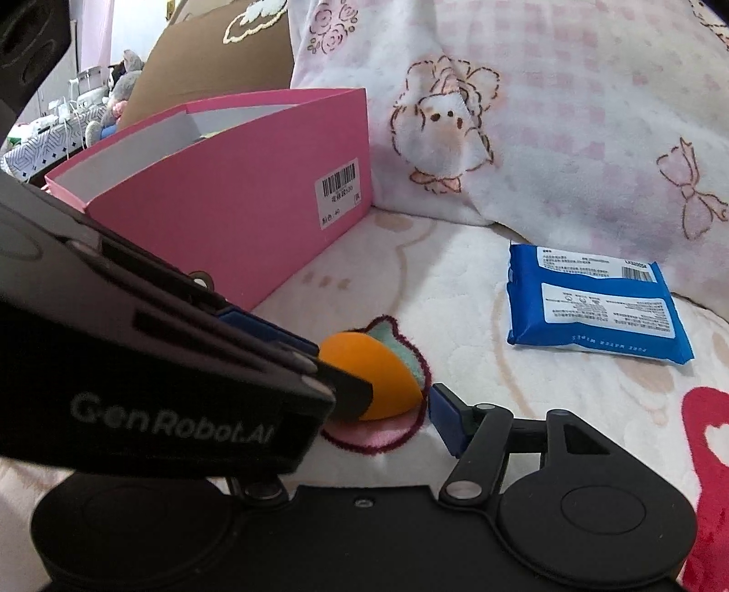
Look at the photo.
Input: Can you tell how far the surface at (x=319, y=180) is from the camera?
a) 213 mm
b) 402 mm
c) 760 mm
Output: a
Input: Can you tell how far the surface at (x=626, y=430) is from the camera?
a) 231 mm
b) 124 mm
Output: b
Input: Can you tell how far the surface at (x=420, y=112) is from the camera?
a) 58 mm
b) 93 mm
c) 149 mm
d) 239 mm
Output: d
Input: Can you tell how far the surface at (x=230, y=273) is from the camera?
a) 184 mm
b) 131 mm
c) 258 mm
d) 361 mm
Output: a
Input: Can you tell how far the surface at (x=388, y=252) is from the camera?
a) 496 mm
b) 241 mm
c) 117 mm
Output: b
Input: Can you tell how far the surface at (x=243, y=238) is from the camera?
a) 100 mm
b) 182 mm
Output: b
